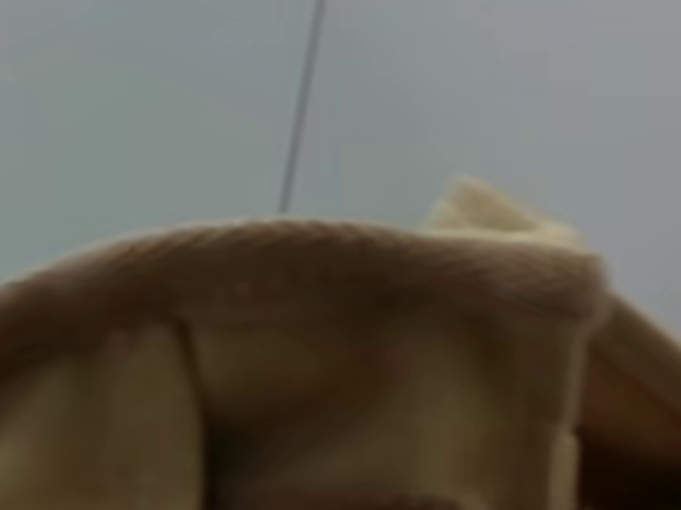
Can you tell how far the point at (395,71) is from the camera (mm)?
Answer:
691 millimeters
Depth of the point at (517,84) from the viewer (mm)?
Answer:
651 millimeters
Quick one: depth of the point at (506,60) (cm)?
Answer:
65.8 centimeters
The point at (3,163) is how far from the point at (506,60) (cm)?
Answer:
33.6 centimeters
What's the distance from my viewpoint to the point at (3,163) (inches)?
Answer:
32.2 inches
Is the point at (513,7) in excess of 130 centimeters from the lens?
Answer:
no
